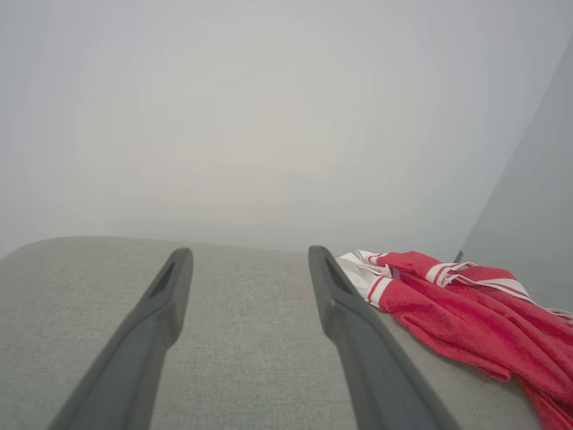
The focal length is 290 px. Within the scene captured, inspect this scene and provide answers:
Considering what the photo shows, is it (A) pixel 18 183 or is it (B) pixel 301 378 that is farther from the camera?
(A) pixel 18 183

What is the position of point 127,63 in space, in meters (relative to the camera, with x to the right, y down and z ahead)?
(-0.249, -0.239, 0.426)

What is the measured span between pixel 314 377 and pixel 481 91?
60.1 centimetres

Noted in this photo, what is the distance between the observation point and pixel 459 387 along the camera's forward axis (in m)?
0.261

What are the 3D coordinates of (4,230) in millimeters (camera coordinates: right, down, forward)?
(-594, 34, 545)

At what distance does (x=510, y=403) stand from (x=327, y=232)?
0.469m

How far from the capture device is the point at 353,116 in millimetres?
560

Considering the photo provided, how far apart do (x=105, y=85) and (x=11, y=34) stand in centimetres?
14.6

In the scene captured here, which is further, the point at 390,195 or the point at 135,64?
the point at 390,195

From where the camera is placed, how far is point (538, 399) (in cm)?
25.9

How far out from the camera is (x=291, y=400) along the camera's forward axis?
0.227 metres

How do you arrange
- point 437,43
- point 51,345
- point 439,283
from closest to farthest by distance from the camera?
point 51,345, point 439,283, point 437,43

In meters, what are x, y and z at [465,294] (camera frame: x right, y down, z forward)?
(0.198, 0.089, 0.348)

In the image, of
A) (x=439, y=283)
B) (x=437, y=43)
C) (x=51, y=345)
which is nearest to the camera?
(x=51, y=345)

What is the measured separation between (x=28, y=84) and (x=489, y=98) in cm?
81.8

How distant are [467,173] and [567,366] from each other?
0.500m

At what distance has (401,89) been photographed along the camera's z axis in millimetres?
546

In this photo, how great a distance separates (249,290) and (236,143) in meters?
0.321

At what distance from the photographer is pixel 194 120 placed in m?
0.504

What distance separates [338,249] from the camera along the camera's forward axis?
0.726 meters

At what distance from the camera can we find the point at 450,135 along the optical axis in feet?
2.039

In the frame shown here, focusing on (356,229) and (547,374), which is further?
(356,229)

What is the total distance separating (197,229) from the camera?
0.630 m
